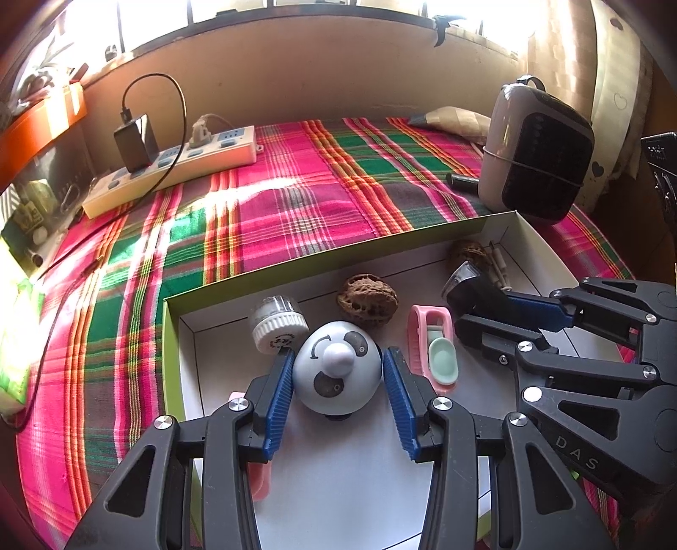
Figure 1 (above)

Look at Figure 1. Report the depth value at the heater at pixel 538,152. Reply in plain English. Approximately 15 cm.
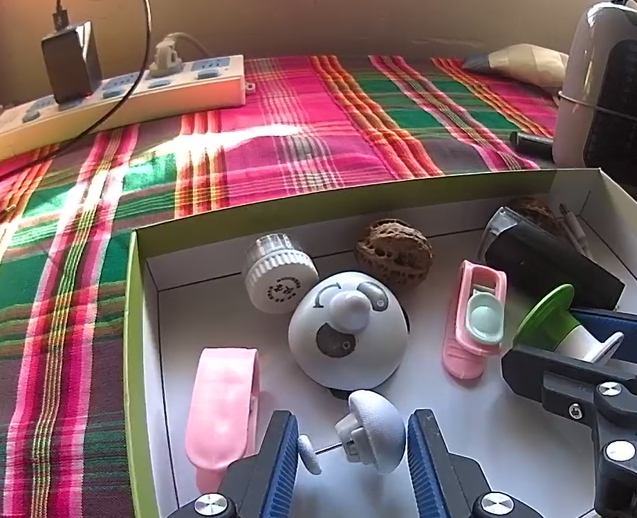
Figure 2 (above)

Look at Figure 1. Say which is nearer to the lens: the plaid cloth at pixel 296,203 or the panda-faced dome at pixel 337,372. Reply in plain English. The panda-faced dome is closer.
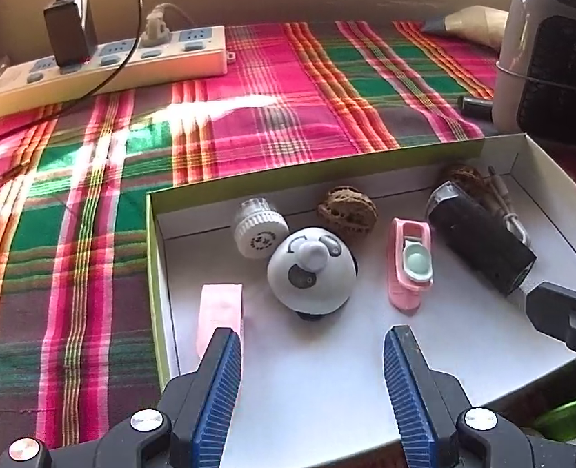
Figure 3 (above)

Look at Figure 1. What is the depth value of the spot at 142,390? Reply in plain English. Estimated at 11 cm.
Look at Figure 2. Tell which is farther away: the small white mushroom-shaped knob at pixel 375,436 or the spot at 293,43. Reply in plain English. Looks like the spot at 293,43.
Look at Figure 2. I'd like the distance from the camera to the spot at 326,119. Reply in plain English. Somewhere near 31 cm.
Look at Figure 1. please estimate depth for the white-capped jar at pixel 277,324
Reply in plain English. 11 cm from the camera.
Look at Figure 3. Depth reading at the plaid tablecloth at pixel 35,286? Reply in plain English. Close to 21 cm.
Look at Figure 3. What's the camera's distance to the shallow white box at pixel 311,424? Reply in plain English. It's roughly 16 cm from the lens.
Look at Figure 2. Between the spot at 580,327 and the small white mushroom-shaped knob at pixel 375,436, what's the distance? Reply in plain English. About 9 cm.
